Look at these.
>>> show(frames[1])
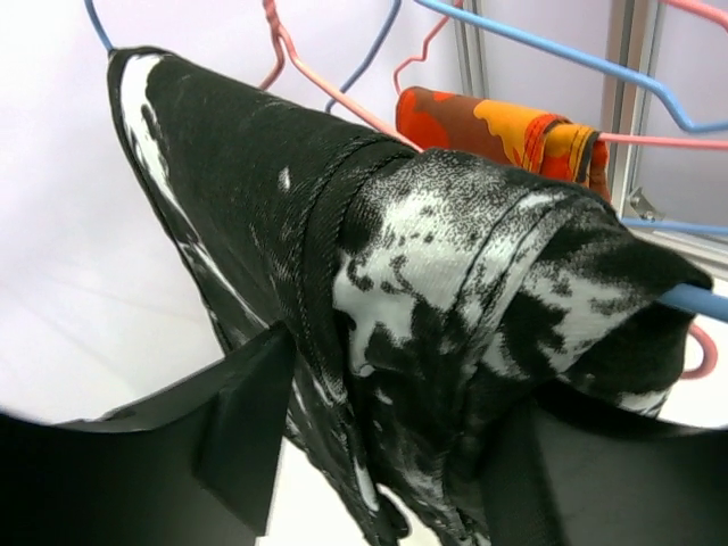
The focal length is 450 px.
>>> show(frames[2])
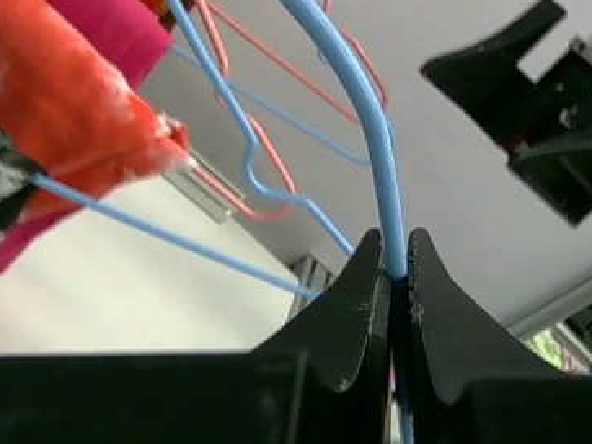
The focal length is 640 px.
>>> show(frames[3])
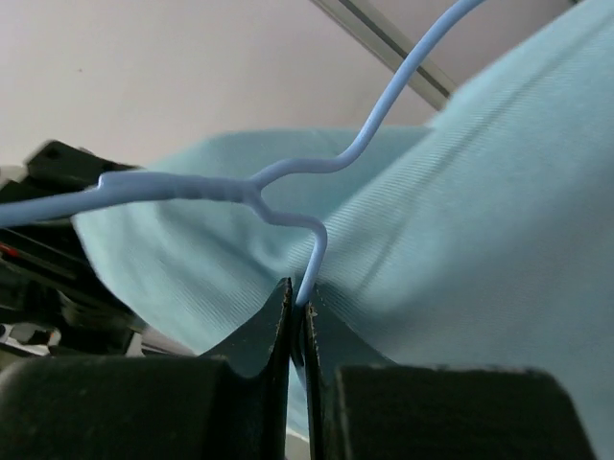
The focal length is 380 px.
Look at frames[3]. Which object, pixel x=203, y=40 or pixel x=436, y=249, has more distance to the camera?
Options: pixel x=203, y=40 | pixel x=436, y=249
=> pixel x=203, y=40
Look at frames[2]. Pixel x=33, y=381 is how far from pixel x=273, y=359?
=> 0.5 inches
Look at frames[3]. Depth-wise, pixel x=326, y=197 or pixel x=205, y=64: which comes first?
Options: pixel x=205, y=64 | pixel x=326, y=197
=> pixel x=326, y=197
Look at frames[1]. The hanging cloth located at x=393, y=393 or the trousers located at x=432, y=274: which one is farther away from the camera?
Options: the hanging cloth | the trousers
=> the hanging cloth
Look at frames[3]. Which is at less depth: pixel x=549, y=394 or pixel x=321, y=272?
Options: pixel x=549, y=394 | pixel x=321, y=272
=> pixel x=549, y=394
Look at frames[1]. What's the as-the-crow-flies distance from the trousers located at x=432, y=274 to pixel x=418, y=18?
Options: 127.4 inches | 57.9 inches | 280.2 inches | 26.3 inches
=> 26.3 inches
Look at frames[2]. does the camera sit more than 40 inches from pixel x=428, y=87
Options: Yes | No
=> No
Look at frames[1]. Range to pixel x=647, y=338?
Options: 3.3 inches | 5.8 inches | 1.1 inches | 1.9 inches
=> 3.3 inches
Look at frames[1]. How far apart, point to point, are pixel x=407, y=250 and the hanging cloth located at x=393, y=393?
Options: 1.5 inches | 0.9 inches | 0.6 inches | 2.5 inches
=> 1.5 inches
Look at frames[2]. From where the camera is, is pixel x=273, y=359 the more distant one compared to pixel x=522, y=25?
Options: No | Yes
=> No
